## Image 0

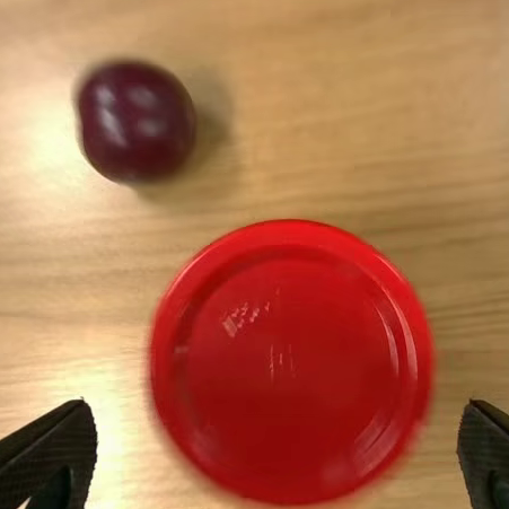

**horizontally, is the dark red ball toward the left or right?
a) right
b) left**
b) left

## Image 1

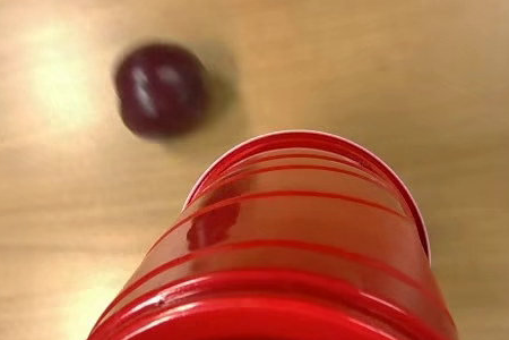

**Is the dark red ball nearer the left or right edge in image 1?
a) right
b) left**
b) left

